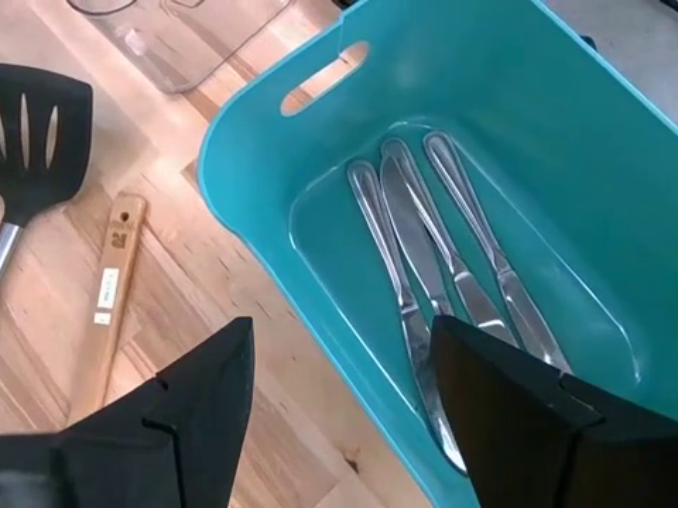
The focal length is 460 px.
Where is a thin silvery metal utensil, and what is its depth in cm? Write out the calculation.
Pixel: (362, 175)
Endpoints: (358, 161), (459, 469)
Size in pixels = √((459 − 358)² + (469 − 161)²) = 324 px
Physical size ≈ 21.7 cm
Distance from the camera = focal length × physical size / size in pixels = 460 × 21.7 / 324 = 30.8 cm
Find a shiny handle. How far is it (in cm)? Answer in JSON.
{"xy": [7, 237], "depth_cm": 35.2}
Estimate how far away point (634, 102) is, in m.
0.21
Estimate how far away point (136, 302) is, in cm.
33.9
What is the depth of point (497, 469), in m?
0.08
